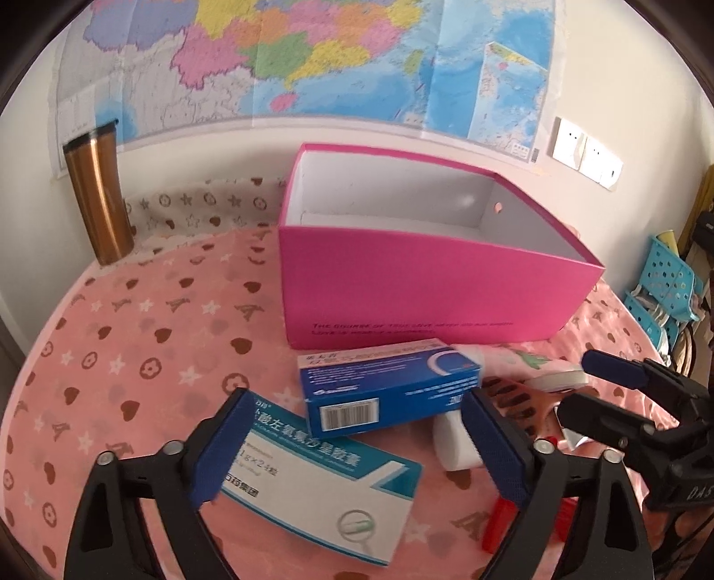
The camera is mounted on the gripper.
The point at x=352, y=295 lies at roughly 18 cm from the camera.
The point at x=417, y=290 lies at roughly 18 cm from the camera.
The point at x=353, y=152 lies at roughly 31 cm from the camera.
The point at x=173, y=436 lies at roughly 14 cm from the camera.
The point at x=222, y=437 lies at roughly 8 cm from the camera.
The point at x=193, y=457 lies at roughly 6 cm from the camera.
